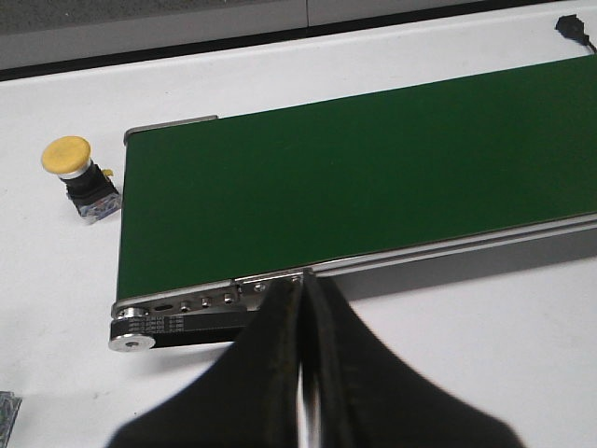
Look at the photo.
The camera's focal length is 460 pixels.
[request] If the arm swaps the places of the yellow button at column 67, row 154 and the black plug at column 571, row 27, which way does the black plug at column 571, row 27 travel in the image, left or right?
[reply] left
[request] Moving the black plug at column 571, row 27 which way, right or left, would make it less off-centre in the picture?
[reply] left
